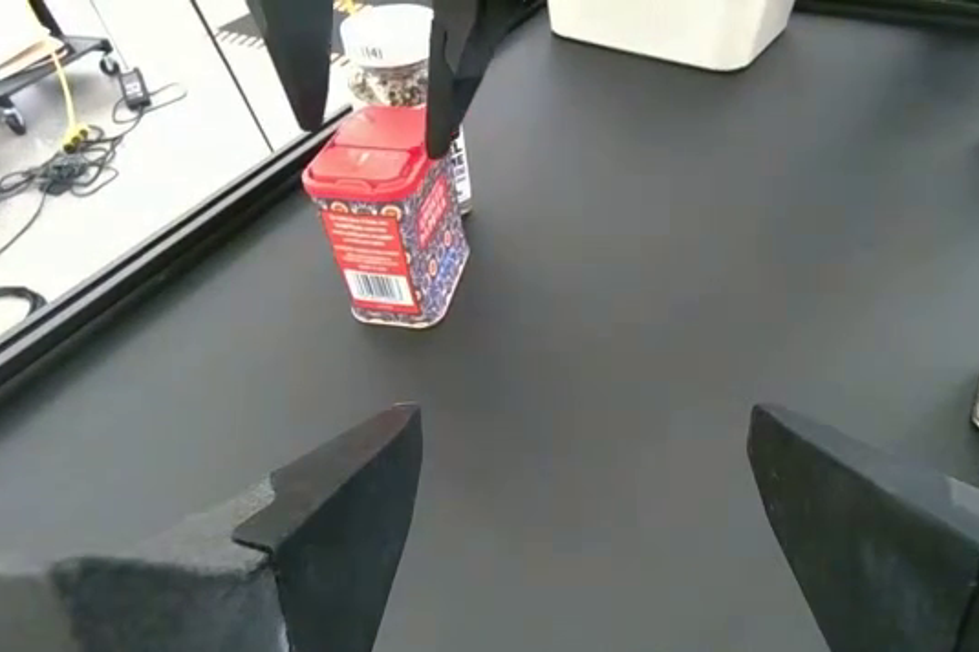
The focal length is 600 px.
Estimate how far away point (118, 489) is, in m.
0.235
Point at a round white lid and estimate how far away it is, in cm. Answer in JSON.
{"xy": [383, 30], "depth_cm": 27.3}
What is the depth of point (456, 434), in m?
0.244
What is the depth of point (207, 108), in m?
2.360
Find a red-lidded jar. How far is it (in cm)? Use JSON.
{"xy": [379, 189], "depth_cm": 22.9}
